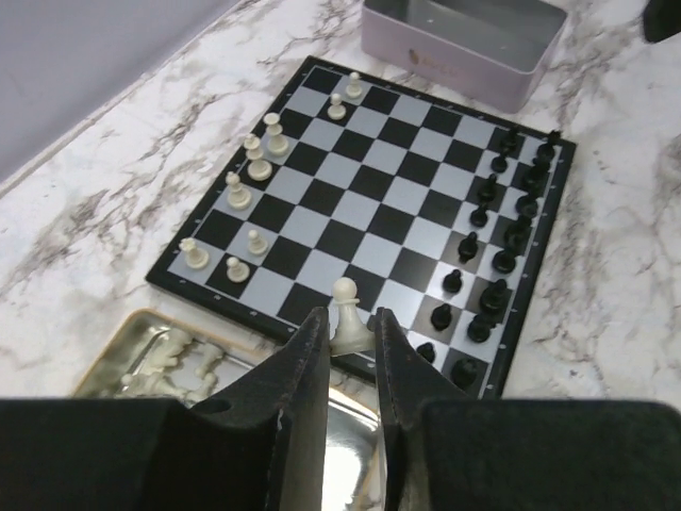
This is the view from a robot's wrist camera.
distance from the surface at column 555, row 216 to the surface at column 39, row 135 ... 481 millimetres
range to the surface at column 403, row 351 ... 103 millimetres
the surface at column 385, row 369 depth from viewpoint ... 93 millimetres
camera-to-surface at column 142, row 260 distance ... 399 millimetres
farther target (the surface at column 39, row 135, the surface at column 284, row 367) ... the surface at column 39, row 135
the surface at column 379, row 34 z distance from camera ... 478 millimetres
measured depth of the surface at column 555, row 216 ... 384 millimetres
